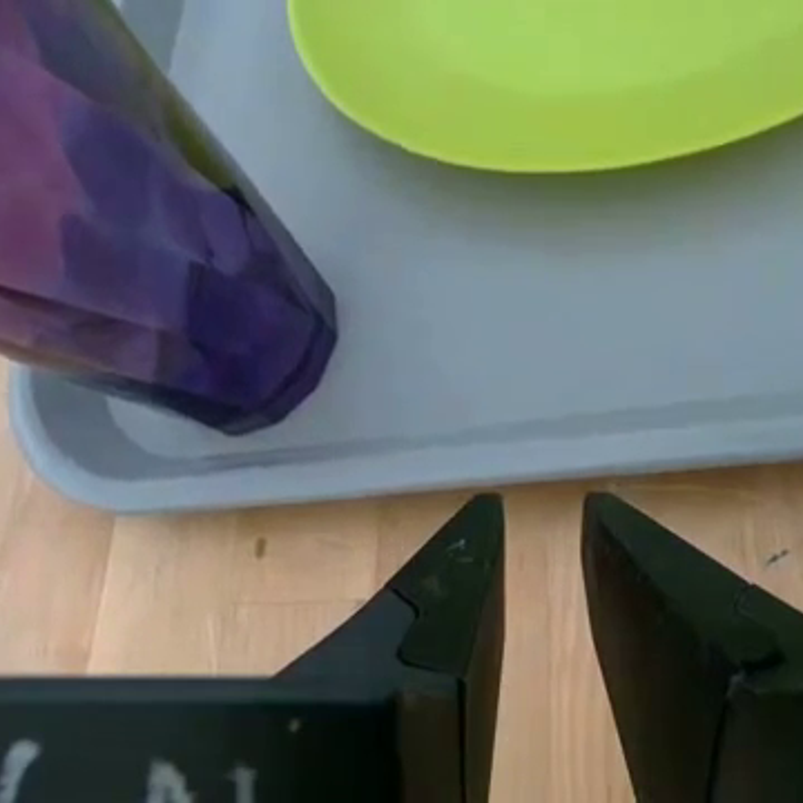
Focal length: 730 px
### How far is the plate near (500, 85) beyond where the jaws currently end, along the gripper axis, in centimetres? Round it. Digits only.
16

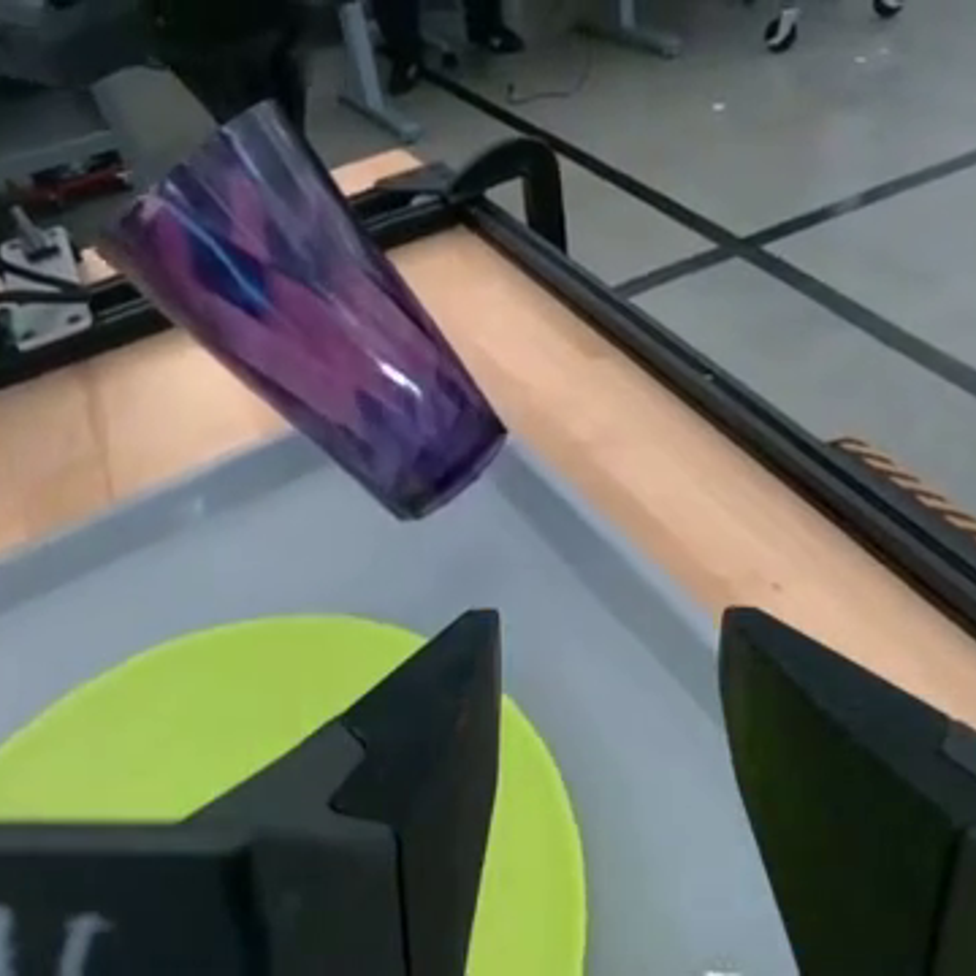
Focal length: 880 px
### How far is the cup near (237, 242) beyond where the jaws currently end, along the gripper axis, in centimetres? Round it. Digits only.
22

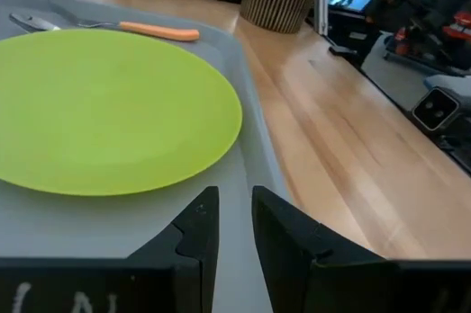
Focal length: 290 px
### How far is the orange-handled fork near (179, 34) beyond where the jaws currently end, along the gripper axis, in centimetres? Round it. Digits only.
32

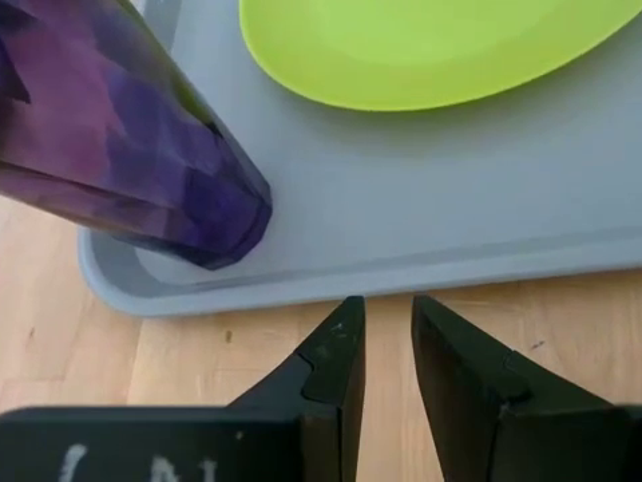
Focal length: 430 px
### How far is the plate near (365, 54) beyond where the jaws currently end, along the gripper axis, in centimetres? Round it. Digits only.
16

